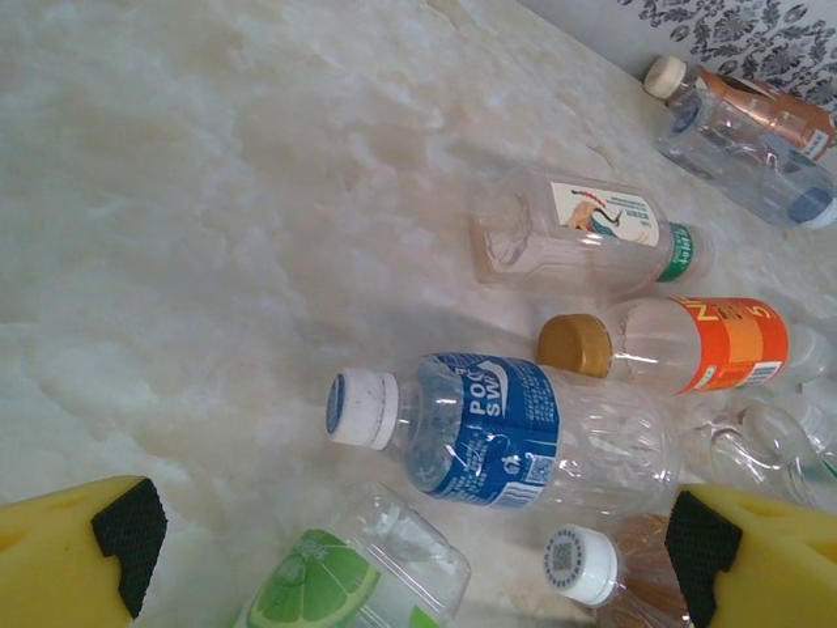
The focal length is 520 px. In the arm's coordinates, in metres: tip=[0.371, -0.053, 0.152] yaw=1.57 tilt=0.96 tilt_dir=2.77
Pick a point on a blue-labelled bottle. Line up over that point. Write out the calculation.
Blue-labelled bottle: at (491, 429)
Going straight down, the gripper lands at: (255, 524)
Error right in the picture ≈ 0.072 m
Error up in the picture ≈ 0.035 m
Picture right, in the arm's axes = (cos(yaw), sin(yaw)) = (cos(1.57), sin(1.57)) = (0.001, 1.000)
Picture up, in the arm's axes = (-sin(yaw), cos(yaw)) = (-1.000, 0.001)
Move = error right × picture right + error up × picture up = 0.072 × (0.001, 1.000) + 0.035 × (-1.000, 0.001) = (-0.035, 0.072) m
Goal = tip + move = (0.371, -0.053) + (-0.035, 0.072) = (0.336, 0.019) m
Distance to move = √((-0.035)² + 0.072²) = 0.080 m
Lined up to begin with (within 0.02 m)? 0.080 ≥ 0.02, so no
